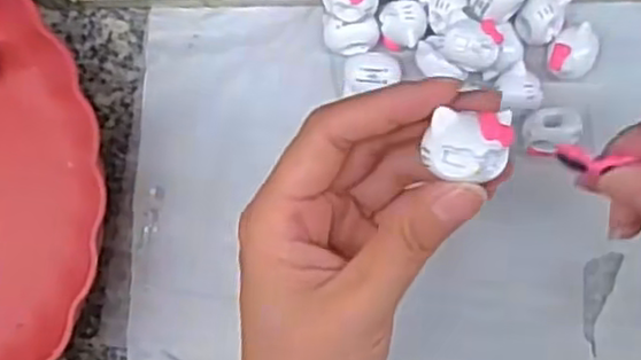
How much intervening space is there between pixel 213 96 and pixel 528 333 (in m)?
0.185

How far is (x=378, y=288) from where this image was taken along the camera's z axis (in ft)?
0.743

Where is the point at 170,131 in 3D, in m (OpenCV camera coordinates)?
(-0.071, -0.023, 0.369)

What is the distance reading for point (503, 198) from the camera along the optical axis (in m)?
0.348

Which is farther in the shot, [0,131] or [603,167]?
[0,131]

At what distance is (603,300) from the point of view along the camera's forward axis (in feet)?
1.118

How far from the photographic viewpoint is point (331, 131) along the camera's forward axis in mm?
223

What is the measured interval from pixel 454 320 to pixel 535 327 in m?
0.037

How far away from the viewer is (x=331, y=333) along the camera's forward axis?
0.229 meters

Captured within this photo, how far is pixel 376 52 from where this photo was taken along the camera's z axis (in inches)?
13.98

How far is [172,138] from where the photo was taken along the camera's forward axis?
369 mm

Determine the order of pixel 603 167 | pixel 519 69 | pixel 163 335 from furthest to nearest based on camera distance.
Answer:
pixel 163 335, pixel 519 69, pixel 603 167

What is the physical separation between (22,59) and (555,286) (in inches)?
10.83

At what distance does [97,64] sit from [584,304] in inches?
10.23

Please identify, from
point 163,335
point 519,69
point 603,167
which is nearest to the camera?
point 603,167

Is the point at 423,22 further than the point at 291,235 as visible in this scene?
Yes

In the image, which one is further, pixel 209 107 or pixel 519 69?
pixel 209 107

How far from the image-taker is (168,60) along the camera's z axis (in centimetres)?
37.1

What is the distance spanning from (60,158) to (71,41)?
59 mm

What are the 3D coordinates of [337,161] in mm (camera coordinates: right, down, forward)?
(5, -6, 228)

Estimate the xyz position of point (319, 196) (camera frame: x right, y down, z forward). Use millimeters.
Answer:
(0, 5, 234)

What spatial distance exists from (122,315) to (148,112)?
0.099m

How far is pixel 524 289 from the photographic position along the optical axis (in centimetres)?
34.6
